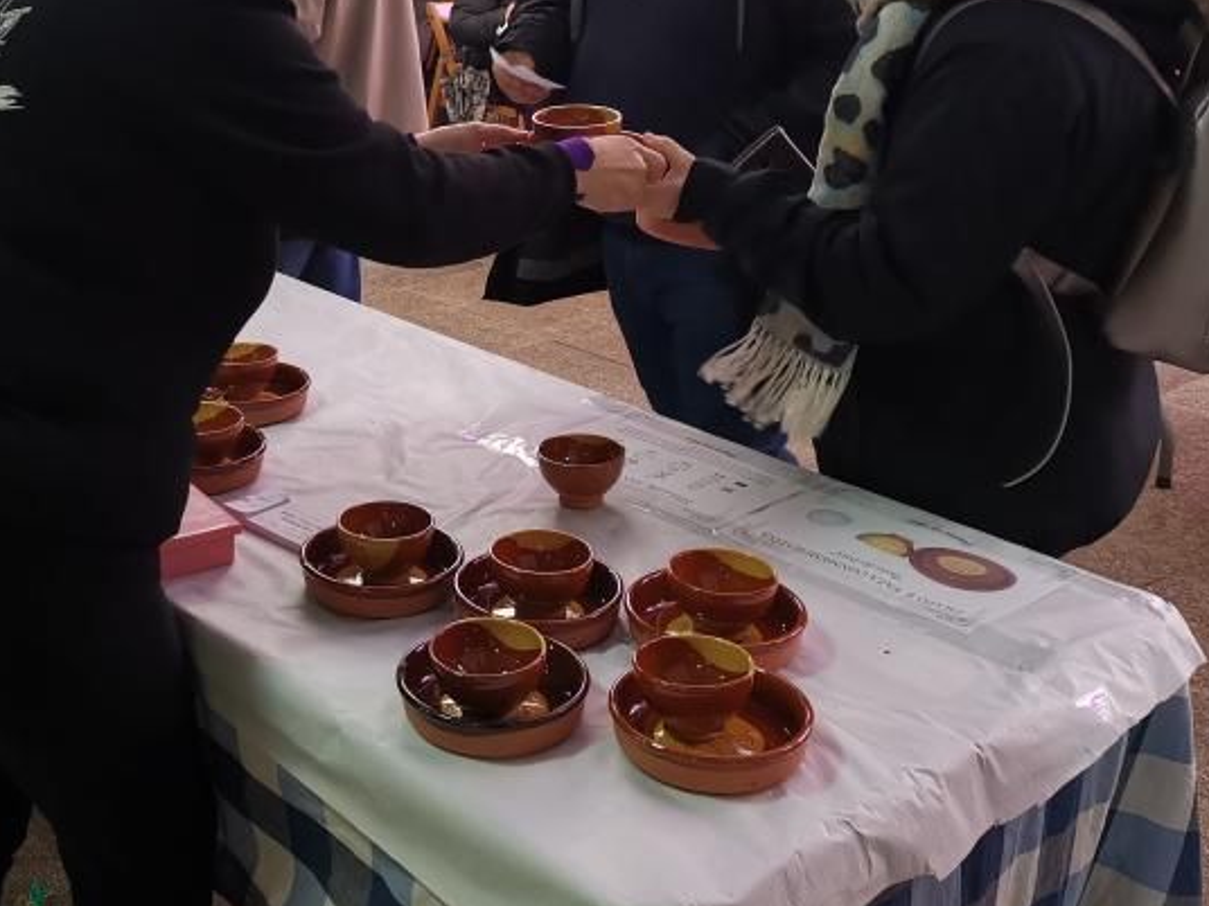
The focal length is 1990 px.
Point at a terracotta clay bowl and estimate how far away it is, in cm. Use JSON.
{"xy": [727, 747], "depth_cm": 197.3}
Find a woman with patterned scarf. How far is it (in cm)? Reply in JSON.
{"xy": [977, 165], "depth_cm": 223.4}
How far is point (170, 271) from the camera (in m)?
2.037
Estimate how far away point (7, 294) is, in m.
2.025
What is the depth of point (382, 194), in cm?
209.2
